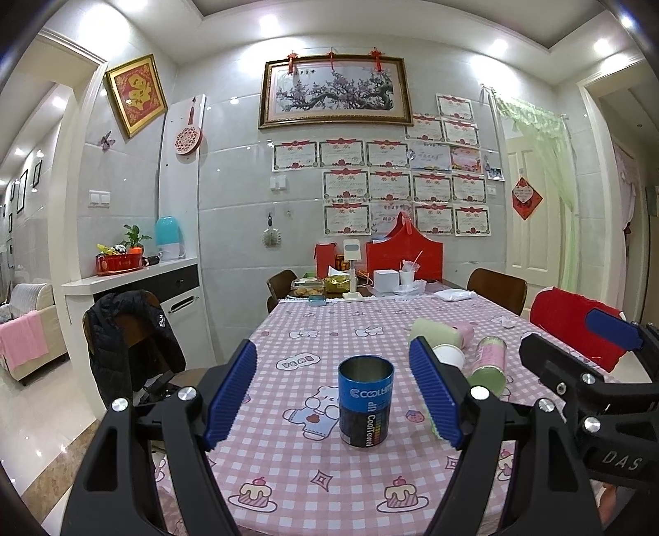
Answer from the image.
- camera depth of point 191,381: 89.6 cm
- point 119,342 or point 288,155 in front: Point 119,342
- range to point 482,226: 143.4 cm
